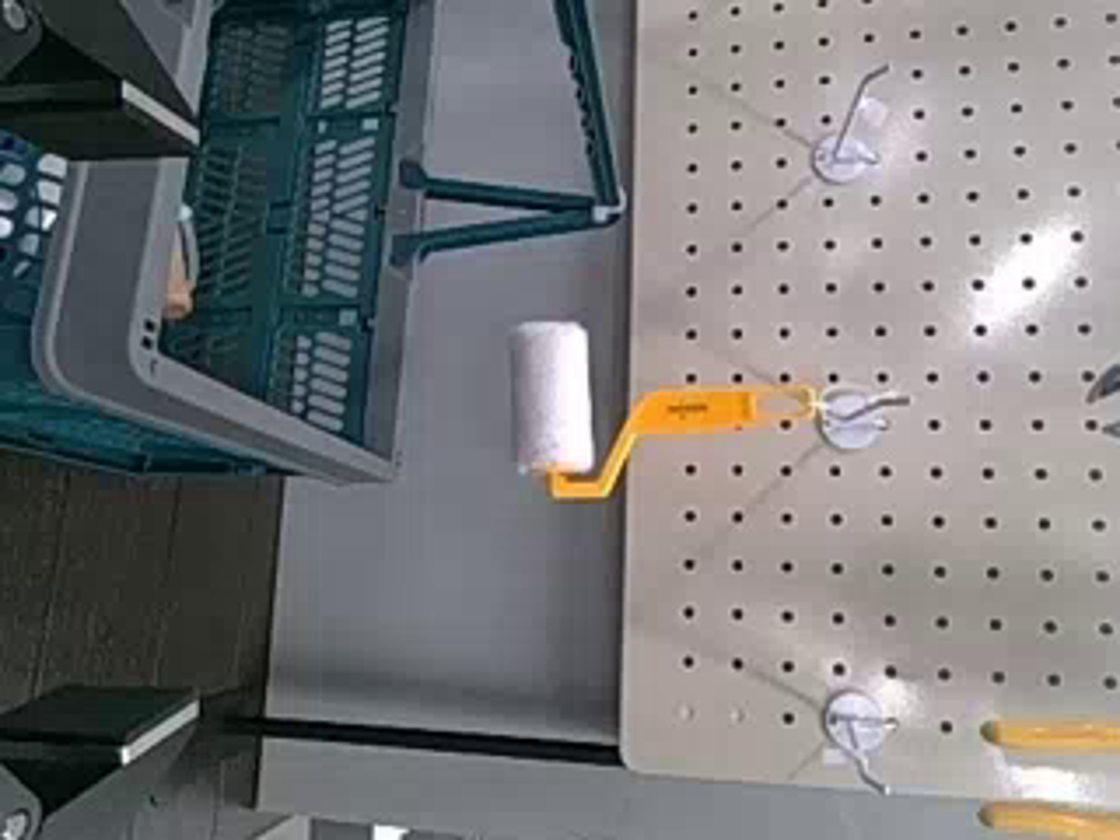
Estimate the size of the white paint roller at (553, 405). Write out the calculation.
Actual size: about 7.5 cm
Edge pixels: (553, 323), (553, 470)
Size in pixels = 470 - 323 = 147 px
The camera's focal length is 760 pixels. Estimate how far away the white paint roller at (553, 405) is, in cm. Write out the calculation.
Distance = focal length * actual size / size in pixels = 760 * 7.5 / 147 = 38.8 cm
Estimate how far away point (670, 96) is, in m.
0.52
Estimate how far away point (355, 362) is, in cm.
39.6
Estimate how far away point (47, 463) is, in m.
0.36
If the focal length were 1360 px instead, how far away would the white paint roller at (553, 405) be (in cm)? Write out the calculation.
Distance = focal length * actual size / size in pixels = 1360 * 7.5 / 147 = 69.4 cm
